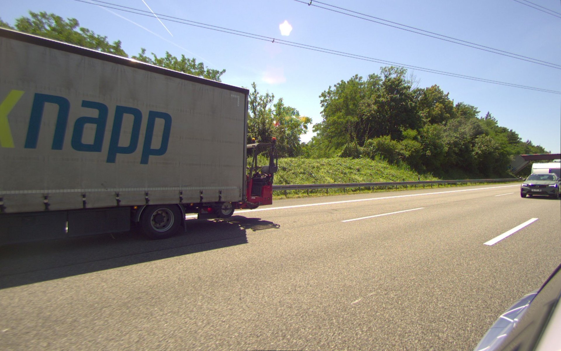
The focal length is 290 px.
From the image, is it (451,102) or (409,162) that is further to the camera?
(451,102)

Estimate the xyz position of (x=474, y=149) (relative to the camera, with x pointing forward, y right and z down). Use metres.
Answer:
(56.08, 38.19, -4.27)

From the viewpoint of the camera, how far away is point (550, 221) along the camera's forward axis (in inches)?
351

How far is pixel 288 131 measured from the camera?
36122 millimetres

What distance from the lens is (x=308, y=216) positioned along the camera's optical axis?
32.1ft

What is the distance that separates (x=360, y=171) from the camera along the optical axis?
2963cm

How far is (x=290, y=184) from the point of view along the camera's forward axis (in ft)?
68.4

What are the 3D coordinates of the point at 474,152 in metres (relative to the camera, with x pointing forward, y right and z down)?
(54.32, 37.04, -3.56)

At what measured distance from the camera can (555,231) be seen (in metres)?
7.44

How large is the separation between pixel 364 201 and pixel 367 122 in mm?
34646

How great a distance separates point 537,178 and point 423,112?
30.4 metres

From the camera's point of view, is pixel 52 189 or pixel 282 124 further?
pixel 282 124

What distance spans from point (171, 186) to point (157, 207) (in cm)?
61

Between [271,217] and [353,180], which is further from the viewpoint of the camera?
[353,180]

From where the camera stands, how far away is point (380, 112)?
150ft

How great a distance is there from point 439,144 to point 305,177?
2913 cm

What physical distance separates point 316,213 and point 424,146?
38.1 metres

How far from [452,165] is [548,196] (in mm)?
37066

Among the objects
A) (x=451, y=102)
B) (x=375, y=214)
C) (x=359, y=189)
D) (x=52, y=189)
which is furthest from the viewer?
(x=451, y=102)

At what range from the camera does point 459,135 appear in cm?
5033

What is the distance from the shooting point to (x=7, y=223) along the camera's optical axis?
517 centimetres

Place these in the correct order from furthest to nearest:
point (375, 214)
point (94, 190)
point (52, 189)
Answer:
point (375, 214) → point (94, 190) → point (52, 189)

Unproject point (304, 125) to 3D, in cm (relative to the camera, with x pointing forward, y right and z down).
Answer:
(3410, 324, -526)
